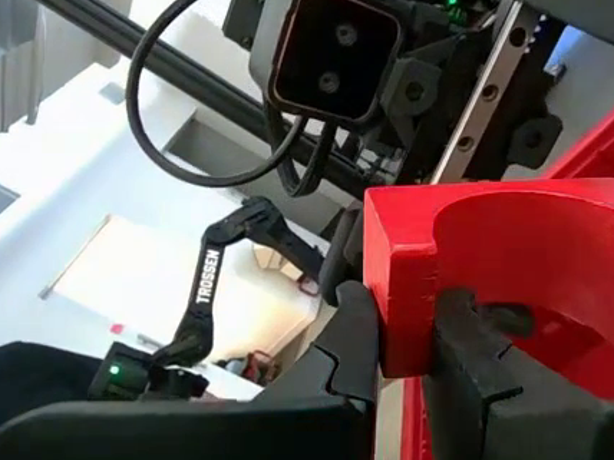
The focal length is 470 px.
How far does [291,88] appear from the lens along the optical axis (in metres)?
0.187

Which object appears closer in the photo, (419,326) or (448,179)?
(419,326)

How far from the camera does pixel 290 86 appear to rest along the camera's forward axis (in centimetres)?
18.7

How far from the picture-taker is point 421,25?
0.180 m

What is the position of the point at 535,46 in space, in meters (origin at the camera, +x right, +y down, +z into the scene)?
(0.085, -0.068, 0.164)

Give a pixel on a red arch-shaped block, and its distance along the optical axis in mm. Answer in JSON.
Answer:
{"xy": [534, 265], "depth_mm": 113}

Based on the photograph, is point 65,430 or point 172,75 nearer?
point 65,430

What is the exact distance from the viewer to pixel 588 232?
10.3 centimetres

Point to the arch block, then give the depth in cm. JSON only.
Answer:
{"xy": [403, 291], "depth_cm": 8.4}

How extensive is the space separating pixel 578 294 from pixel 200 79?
582 millimetres

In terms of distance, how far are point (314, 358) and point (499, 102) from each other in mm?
147

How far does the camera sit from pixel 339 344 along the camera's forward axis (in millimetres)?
75

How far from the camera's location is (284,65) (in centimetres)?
18.3

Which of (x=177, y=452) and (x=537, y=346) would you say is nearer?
(x=177, y=452)

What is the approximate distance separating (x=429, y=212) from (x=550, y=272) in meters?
0.041

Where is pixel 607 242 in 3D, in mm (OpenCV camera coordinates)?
(69, 3, 100)

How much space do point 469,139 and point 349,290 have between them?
11.3 cm

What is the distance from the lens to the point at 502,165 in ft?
0.622

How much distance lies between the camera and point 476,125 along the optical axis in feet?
0.584
